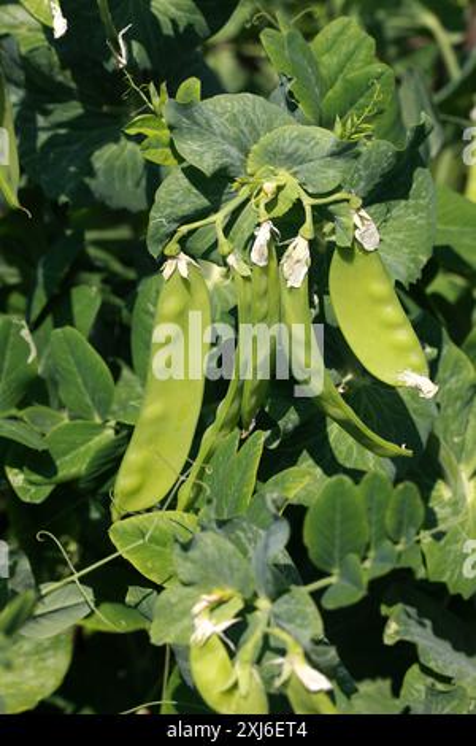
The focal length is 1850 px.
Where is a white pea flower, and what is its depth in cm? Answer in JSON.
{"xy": [303, 673], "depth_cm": 53.2}
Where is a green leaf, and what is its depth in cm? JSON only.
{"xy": [338, 78], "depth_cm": 65.7}
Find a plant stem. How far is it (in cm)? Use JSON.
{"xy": [210, 218], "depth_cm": 58.0}
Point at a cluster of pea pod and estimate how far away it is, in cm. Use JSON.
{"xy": [249, 389], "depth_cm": 59.1}
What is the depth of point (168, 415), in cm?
59.2
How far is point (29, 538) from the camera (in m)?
0.70
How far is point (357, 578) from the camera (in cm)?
55.9
